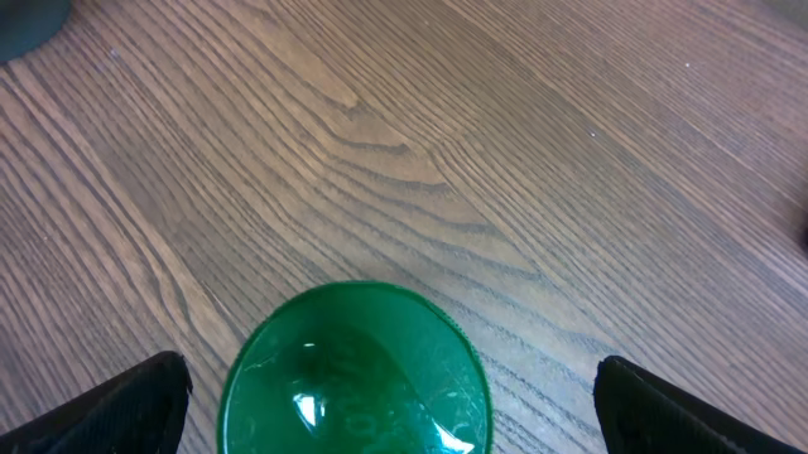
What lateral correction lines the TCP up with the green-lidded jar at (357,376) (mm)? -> Left 10 mm.
